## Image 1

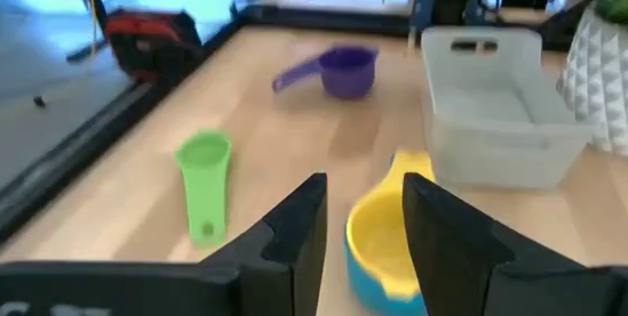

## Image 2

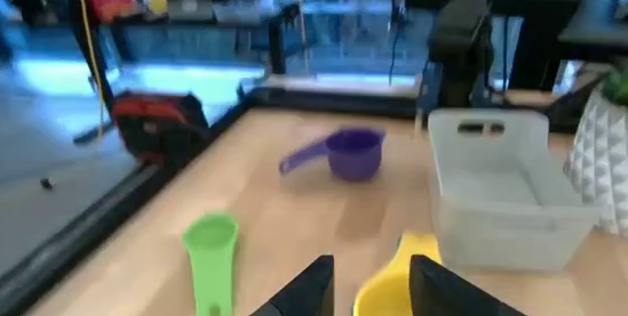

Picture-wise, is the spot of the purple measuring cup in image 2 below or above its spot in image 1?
below
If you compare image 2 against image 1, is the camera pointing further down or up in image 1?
down
